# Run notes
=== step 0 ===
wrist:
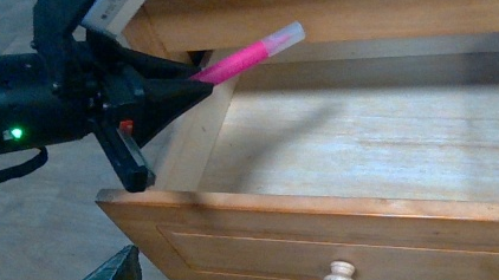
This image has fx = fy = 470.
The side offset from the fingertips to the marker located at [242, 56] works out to 4.1 centimeters left.
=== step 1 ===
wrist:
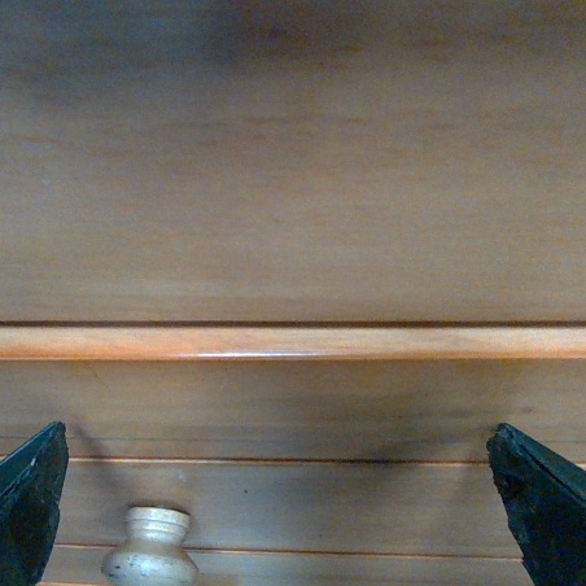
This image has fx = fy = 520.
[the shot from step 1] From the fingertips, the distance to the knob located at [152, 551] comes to 5.0 centimeters.
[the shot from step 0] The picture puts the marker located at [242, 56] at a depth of 35.7 centimeters.
